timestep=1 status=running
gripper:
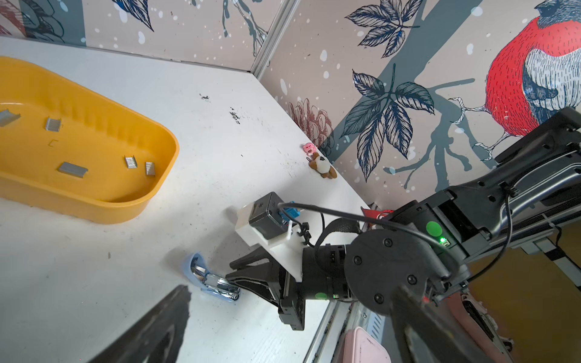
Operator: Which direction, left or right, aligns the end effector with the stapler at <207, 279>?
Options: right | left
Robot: left
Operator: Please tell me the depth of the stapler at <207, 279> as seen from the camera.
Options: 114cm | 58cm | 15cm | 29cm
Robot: 29cm
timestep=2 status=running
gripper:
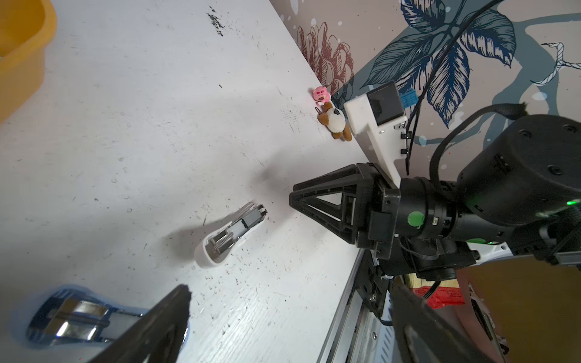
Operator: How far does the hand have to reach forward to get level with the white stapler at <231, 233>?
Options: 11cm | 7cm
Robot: 11cm
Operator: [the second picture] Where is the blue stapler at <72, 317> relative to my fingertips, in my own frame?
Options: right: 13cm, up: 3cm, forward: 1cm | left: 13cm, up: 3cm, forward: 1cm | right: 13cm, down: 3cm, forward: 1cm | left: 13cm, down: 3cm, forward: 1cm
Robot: left: 13cm, down: 3cm, forward: 1cm
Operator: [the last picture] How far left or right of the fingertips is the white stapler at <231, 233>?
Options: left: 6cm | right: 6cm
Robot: left: 6cm
